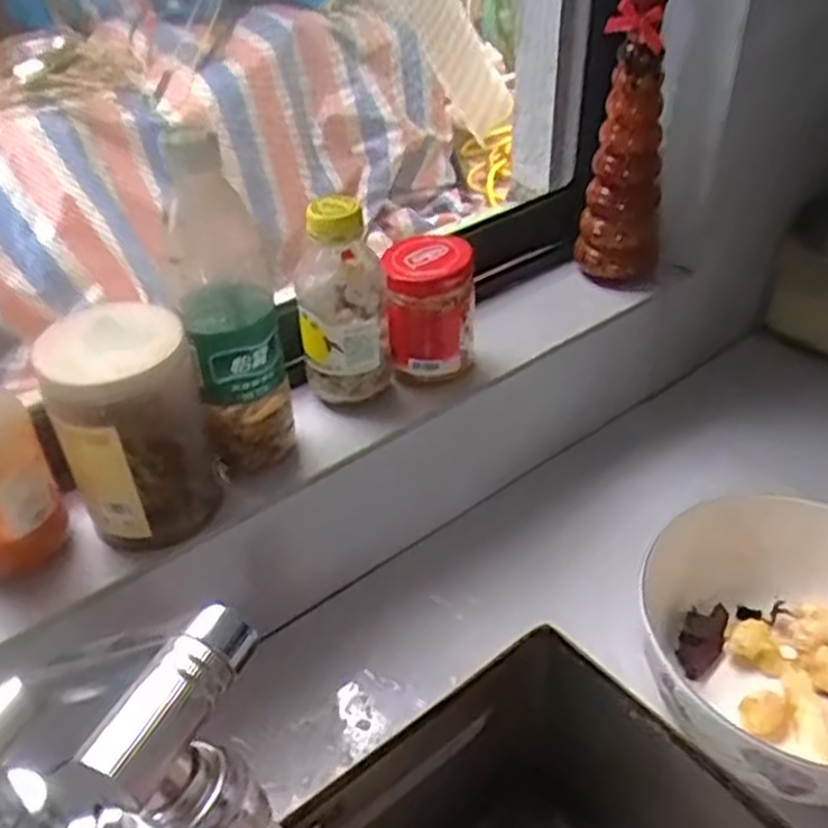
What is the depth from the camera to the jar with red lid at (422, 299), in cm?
61.9
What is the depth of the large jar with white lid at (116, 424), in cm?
49.6
